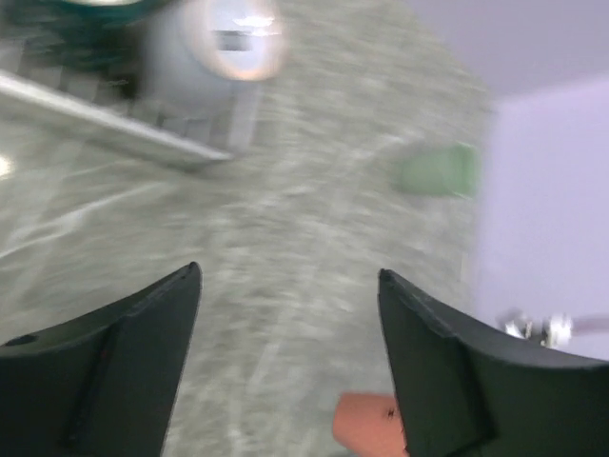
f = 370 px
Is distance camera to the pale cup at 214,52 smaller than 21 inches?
Yep
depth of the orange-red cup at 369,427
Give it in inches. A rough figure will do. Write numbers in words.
Thirteen inches
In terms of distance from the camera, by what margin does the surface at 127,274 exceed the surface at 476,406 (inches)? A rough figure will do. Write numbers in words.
Eleven inches
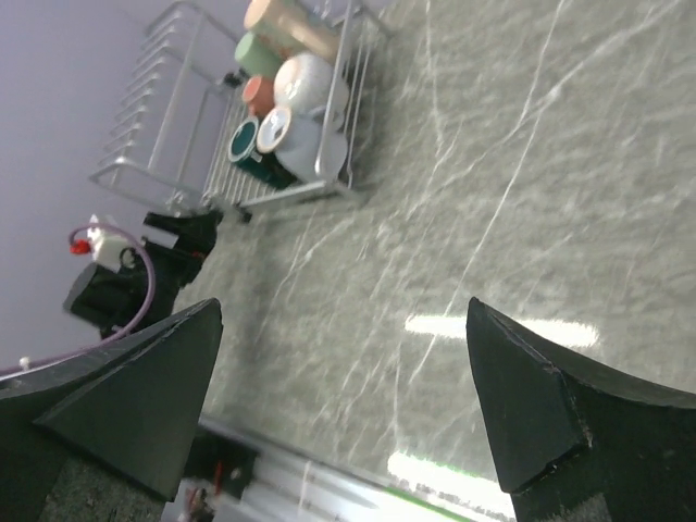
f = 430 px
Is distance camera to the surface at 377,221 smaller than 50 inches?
Yep
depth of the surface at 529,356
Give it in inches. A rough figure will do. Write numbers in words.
Four inches
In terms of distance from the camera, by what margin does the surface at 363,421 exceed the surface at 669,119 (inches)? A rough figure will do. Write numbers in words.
Four inches
